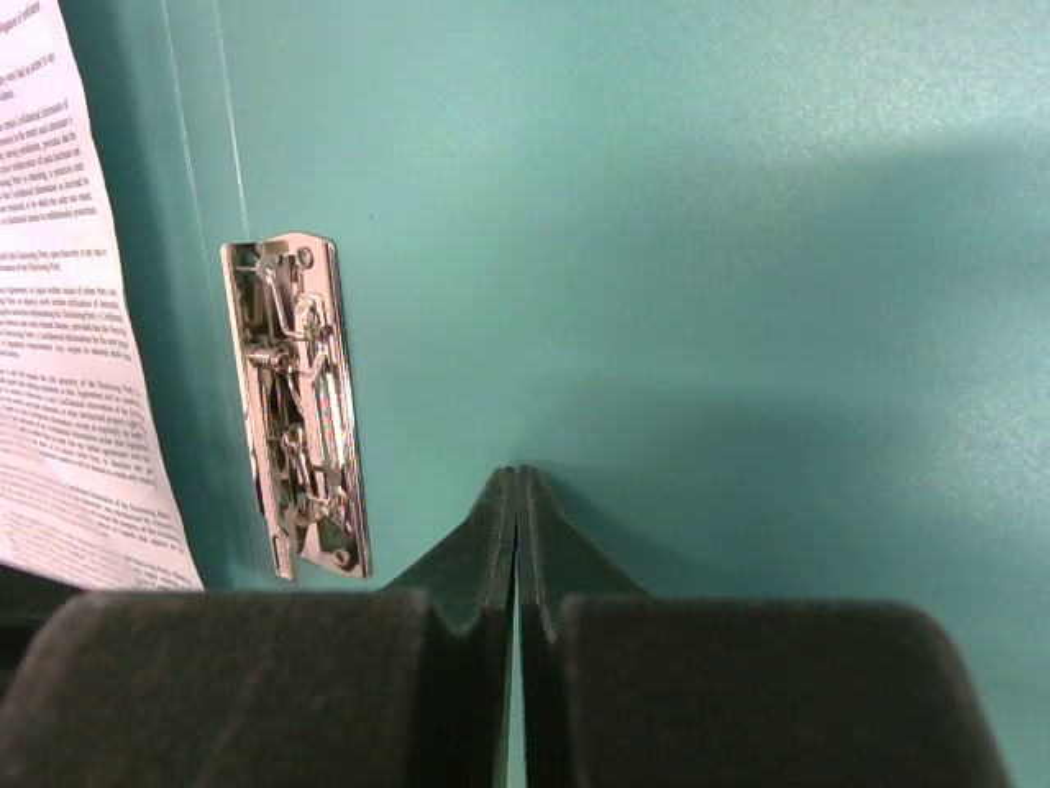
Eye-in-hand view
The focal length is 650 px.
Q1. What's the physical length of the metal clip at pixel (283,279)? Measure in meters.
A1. 0.095 meters

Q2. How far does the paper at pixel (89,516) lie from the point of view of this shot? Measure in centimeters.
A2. 26.6 centimeters

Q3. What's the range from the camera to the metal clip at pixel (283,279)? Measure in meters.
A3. 0.171 meters

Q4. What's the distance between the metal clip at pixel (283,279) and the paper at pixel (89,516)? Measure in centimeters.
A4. 17.2 centimeters

